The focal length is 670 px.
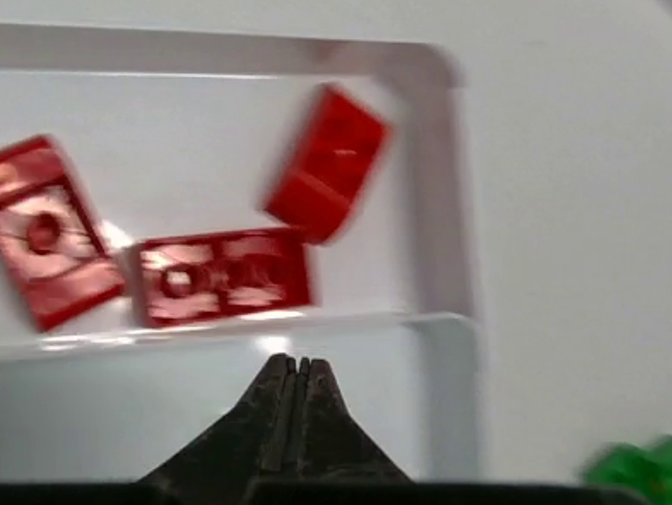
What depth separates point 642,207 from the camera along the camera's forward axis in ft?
1.285

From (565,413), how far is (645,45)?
22.0 cm

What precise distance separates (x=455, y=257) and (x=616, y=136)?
16.2 centimetres

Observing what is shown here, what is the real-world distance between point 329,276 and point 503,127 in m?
0.128

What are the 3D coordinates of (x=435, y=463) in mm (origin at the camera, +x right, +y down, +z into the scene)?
(45, 96, 302)

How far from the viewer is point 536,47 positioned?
361 mm

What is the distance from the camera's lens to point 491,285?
0.336 m

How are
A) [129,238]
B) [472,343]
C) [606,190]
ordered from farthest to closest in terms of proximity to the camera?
[606,190]
[472,343]
[129,238]

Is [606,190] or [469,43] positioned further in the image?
[606,190]

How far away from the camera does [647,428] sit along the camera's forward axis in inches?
15.05

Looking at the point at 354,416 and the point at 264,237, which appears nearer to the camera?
the point at 264,237

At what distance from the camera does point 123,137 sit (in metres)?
0.255

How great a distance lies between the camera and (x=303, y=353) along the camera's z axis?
0.923ft

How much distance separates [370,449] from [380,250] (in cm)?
21.5

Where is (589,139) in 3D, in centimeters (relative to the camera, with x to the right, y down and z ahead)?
(13.9, -6.1, 37.4)

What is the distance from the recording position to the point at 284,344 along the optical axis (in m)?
0.278

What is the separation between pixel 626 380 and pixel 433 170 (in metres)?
0.183

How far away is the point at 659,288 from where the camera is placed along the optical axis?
39.4cm

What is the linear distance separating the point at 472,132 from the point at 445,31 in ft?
0.165

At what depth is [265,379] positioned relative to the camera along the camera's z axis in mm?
125

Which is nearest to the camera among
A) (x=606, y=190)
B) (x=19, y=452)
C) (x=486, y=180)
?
(x=19, y=452)

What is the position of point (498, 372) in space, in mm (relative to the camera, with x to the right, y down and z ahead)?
(81, 60, 335)

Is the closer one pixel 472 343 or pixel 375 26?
pixel 472 343
